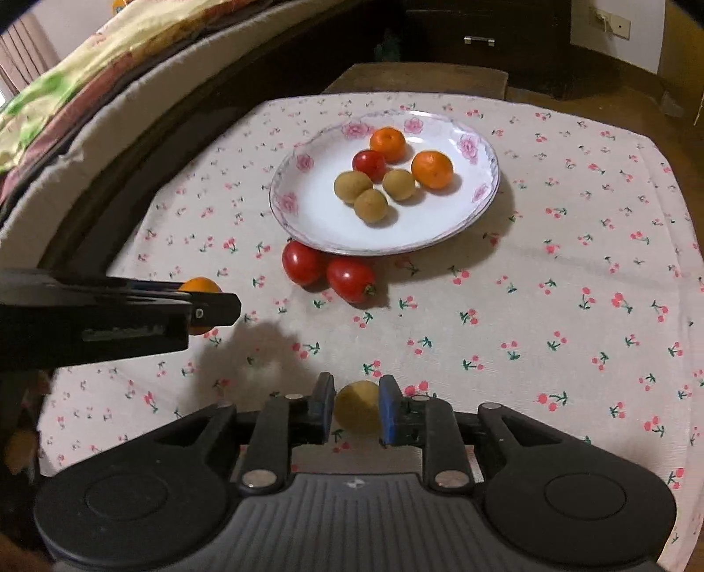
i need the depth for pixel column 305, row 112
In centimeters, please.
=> 38.9cm
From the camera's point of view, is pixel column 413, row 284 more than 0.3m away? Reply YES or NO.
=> NO
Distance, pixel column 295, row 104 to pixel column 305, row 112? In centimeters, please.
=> 4.4cm
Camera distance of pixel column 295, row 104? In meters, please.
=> 0.410m
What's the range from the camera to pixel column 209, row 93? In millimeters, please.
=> 385mm
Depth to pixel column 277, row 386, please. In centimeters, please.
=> 20.7cm
